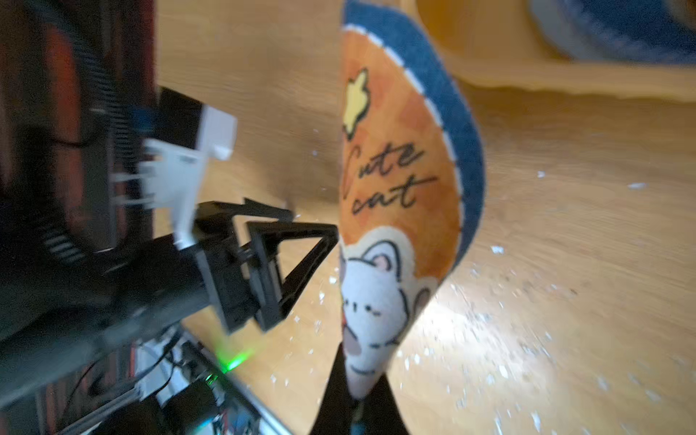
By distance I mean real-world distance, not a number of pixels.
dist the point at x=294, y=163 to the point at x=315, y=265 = 0.131 m
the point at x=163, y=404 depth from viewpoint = 0.349 m
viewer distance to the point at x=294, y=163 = 0.276 m
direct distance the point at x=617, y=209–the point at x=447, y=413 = 0.198 m
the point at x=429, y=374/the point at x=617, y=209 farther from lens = the point at x=429, y=374
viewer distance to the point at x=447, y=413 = 0.218 m
